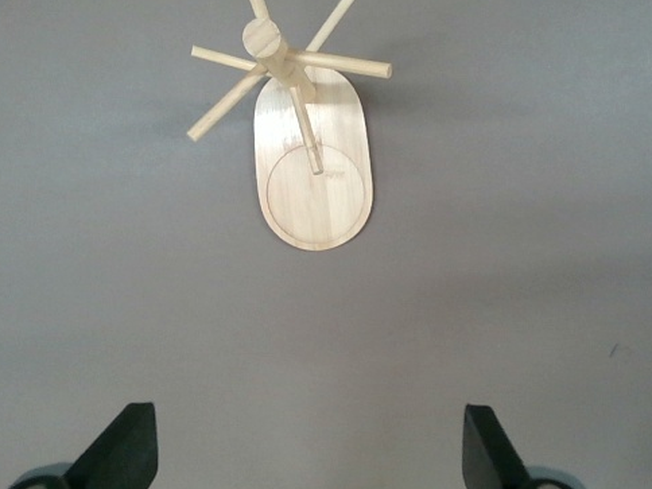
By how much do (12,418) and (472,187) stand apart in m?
0.672

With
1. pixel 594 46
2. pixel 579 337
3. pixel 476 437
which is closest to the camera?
pixel 476 437

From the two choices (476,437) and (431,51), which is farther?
(431,51)

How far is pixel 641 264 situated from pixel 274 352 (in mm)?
471

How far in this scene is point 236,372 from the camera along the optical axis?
68.0 centimetres

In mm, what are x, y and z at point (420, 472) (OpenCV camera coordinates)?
(126, 301, 688)

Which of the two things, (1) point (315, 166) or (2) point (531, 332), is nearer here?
(1) point (315, 166)

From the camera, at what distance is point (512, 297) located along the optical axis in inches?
25.33

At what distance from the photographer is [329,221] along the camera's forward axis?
63.3cm

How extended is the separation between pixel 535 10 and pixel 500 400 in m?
0.479

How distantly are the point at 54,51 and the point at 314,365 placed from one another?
0.497 m

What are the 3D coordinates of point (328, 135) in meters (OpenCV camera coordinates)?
(0.003, -0.129, 0.615)

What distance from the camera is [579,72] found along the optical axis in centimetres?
59.7

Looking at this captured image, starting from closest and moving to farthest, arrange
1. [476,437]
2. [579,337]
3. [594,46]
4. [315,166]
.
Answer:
[476,437] < [315,166] < [594,46] < [579,337]

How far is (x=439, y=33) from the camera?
0.600m

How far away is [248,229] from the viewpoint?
25.55 inches

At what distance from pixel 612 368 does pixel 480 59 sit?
1.375 ft

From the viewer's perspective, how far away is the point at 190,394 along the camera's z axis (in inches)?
27.10

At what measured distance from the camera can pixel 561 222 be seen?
0.625m

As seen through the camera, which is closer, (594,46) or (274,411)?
(594,46)

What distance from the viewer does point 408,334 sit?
65.9cm

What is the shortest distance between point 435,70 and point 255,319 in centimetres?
37.6

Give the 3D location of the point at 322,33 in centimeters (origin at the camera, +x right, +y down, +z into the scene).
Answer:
(-0.3, -19.0, 46.7)
